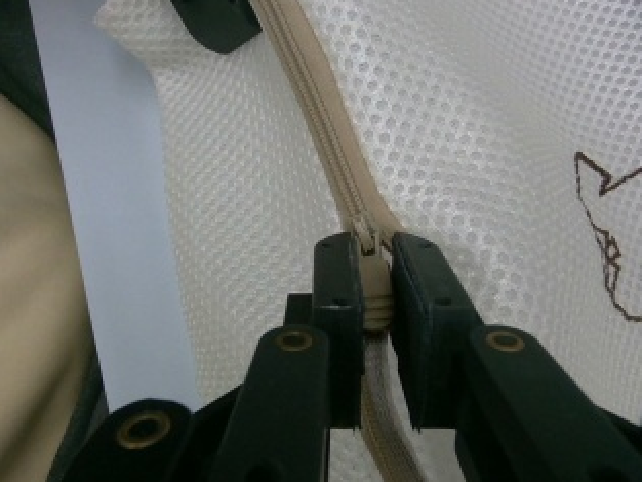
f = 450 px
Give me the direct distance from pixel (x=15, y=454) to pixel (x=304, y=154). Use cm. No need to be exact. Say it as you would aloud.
nineteen centimetres

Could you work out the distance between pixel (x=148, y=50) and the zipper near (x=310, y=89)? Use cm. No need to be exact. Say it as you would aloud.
ten centimetres

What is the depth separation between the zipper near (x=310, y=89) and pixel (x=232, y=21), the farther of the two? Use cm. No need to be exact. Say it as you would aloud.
four centimetres

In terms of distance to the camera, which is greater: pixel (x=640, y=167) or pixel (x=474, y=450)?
pixel (x=640, y=167)

